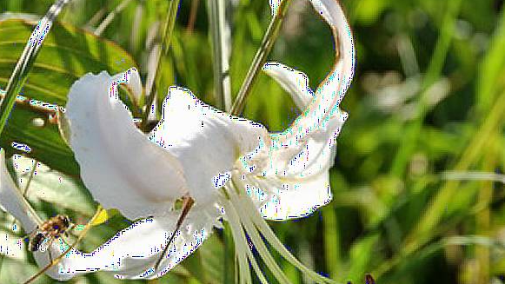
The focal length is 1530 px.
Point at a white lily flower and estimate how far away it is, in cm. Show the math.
Pixel: (205, 168)
Edges: (25, 228), (343, 119)
Size in the image = √((343 − 25)² + (228 − 119)²) = 336 px
Physical size ≈ 9.4 cm
Distance = focal length × physical size ÷ size in the image = 1530 × 9.4 ÷ 336 = 42.8 cm
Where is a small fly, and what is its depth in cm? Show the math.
Pixel: (49, 232)
Edges: (29, 247), (69, 218)
Size in the image = √((69 − 29)² + (247 − 218)²) = 49 px
Physical size ≈ 1.4 cm
Distance = focal length × physical size ÷ size in the image = 1530 × 1.4 ÷ 49 = 43.7 cm
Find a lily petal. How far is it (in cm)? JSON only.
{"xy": [118, 247], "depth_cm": 43.3}
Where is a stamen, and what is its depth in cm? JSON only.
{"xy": [255, 264], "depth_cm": 44.4}
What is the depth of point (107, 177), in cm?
39.7
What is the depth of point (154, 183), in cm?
40.7
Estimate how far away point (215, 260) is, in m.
0.528
